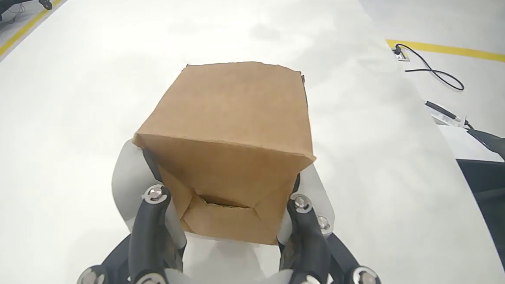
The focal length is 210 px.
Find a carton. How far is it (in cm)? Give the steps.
Location: (229, 127)
Edge pixels: (133, 136), (315, 160)
Apparent size = √((315 − 133)² + (160 − 136)²) = 184 px
Actual size ≈ 7.9 cm
Distance = focal length × actual size / apparent size = 210 × 7.9 / 184 = 9.0 cm
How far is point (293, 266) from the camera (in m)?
0.071
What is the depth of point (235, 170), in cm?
9.5
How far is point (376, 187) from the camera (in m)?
0.185
